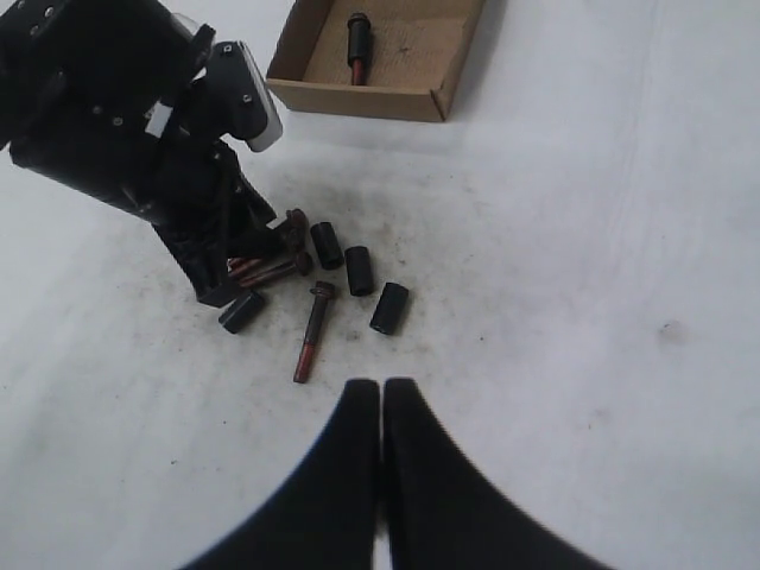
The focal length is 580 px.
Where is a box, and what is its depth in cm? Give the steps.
Position in the image: (423, 36)
Endpoints: (272, 61), (463, 61)
Span in pixels = 463 − 272 = 191 px
True span ≈ 16.4 cm
Depth = focal length × true span / span in pixels = 580 × 16.4 / 191 = 49.8 cm
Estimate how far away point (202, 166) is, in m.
0.34
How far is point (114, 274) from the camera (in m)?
0.52
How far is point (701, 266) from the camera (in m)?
0.36
